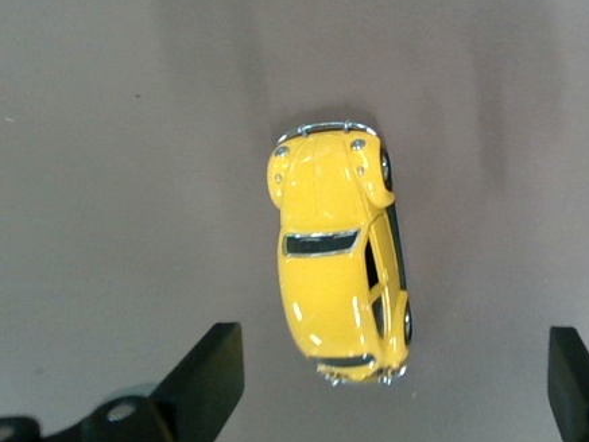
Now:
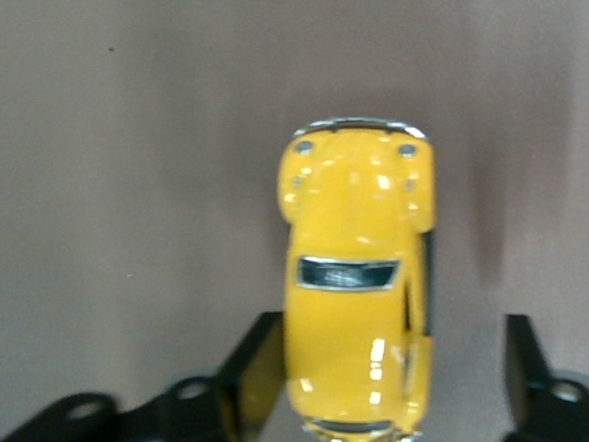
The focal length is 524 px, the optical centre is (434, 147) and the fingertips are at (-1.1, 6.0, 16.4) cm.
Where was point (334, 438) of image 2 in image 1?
[340, 376]
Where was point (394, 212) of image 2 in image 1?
[351, 193]
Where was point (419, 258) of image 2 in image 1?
[381, 225]
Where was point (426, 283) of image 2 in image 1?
[393, 248]
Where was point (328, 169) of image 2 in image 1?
[299, 166]
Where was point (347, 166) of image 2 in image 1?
[313, 162]
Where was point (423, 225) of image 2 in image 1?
[379, 201]
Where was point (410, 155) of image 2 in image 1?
[359, 147]
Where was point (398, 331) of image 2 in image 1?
[363, 284]
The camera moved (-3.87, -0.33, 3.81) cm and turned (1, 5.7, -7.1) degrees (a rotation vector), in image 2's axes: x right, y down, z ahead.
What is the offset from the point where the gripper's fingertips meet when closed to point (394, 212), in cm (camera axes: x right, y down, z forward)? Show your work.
In image 1: (351, 193)
Lens distortion: small
Without the rotation = (351, 193) rotated by (-1, -5.7, 7.1) degrees = (291, 189)
Disparity in x = 291 − 394 = -103 px
Pixels from centre = 291 − 434 = -143 px
Depth = (focal length × move right − pixels from centre × move ahead) / disparity = (524 × (-3.87) − (-143) × 3.81) / (-103) = (-2027.88 − (-544.83)) / (-103) = -1483.05 / (-103) = 14.4 cm
Right of the camera = (x − centre x) × depth / focal length = (394 − 434) × 14.4 / 524 = -1.1 cm
Down from the camera = (y − centre y) × depth / focal length = (212 − 147) × 14.4 / 524 = 1.8 cm
Offset = (right, down, depth) − fingertips = (-1.1, 1.8, 14.4) − (-1.1, 6.0, 16.4) = (0.0, -4.2, -2.0) cm
If I closed now, would that point be between the fingertips? no
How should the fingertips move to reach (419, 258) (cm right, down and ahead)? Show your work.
In image 1: (381, 225)
Lens distortion: small
Without the rotation = (381, 225) rotated by (-1, -5.7, 7.1) degrees = (317, 225)
Disparity in x = 317 − 419 = -102 px
Pixels from centre = 317 − 434 = -117 px
Depth = (focal length × move right − pixels from centre × move ahead) / disparity = (524 × (-3.87) − (-117) × 3.81) / (-102) = (-2027.88 − (-445.77)) / (-102) = -1582.11 / (-102) = 15.5 cm
Right of the camera = (x − centre x) × depth / focal length = (419 − 434) × 15.5 / 524 = -0.4 cm
Down from the camera = (y − centre y) × depth / focal length = (258 − 147) × 15.5 / 524 = 3.3 cm
Offset = (right, down, depth) − fingertips = (-0.4, 3.3, 15.5) − (-1.1, 6.0, 16.4) = (0.7, -2.7, -0.9) cm
If I closed now, would that point be between the fingertips? no
